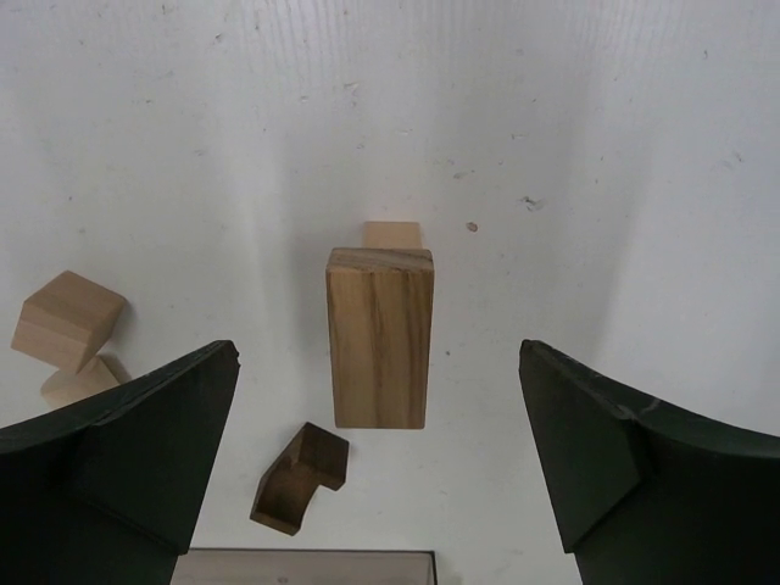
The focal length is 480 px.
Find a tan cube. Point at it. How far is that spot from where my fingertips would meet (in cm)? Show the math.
Where the fingertips would meet: at (374, 351), depth ≈ 14.9 cm
Tan cube: at (68, 317), depth ≈ 20.9 cm
Forward = object depth - fingertip depth = 20.9 - 14.9 = 6.0 cm
Right of the fingertips ≈ -13.8 cm
Down from the fingertips ≈ -0.8 cm
Straight-line distance = √(forward² + right² + down²) = √(6.0² + (-13.8)² + (-0.8)²) = 15.1 cm
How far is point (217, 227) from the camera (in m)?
0.215
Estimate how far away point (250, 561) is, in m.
0.339
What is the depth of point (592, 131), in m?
0.195
